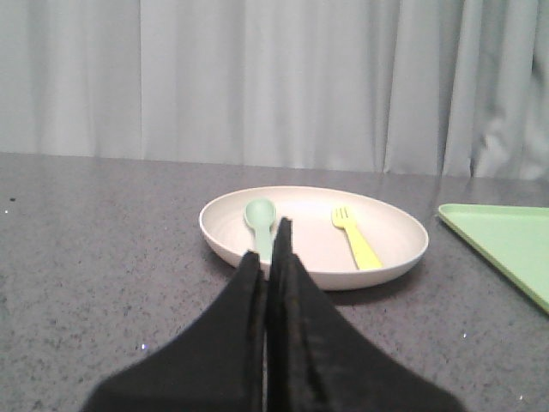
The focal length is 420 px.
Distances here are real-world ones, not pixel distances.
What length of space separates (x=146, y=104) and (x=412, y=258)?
549 millimetres

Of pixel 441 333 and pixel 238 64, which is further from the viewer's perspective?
pixel 238 64

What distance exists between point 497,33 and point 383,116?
23.3 cm

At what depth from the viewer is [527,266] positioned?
16.22 inches

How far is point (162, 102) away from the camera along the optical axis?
0.73 metres

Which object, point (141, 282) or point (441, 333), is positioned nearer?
point (441, 333)

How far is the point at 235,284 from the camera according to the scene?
99 millimetres

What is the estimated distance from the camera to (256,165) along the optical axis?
76.6 centimetres

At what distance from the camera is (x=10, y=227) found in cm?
44.1

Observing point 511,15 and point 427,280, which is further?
point 511,15

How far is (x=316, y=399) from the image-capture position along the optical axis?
0.204 ft

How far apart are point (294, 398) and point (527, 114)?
83.5 centimetres

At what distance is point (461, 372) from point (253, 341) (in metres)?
0.24

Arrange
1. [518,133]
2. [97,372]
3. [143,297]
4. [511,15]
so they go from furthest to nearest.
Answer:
[518,133] > [511,15] > [143,297] > [97,372]

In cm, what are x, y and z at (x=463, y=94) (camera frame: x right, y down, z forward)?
(32.6, -15.9, 73.3)

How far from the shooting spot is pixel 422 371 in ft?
0.87

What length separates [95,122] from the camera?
739mm

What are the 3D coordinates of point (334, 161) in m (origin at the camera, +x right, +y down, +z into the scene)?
(0.107, -0.046, 0.765)

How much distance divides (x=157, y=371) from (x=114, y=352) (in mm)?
232

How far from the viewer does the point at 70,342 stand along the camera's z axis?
0.27 meters

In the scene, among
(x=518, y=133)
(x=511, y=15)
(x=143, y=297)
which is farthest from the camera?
(x=518, y=133)

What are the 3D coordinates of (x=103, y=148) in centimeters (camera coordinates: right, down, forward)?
(-30.6, -6.8, 75.2)

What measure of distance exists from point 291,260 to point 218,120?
2.142ft
